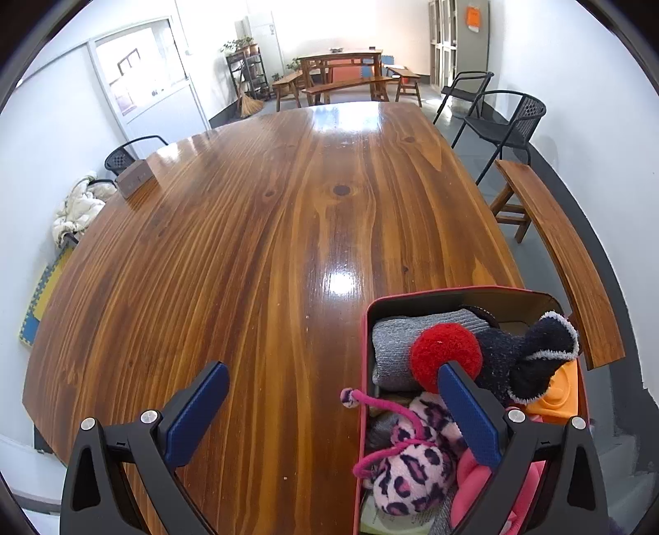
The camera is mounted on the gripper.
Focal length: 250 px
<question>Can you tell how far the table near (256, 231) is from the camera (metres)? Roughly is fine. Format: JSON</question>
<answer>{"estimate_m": 0.31}</answer>
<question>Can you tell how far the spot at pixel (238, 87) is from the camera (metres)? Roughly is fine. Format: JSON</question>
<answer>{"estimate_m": 2.77}</answer>
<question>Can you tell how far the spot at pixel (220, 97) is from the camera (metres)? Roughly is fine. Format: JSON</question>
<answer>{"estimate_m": 2.57}</answer>
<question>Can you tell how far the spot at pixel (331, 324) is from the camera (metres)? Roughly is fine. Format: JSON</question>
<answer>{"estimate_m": 0.23}</answer>
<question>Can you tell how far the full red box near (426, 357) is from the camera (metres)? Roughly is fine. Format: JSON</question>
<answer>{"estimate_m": 0.13}</answer>
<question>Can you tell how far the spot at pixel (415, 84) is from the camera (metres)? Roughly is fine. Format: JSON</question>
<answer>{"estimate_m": 2.25}</answer>
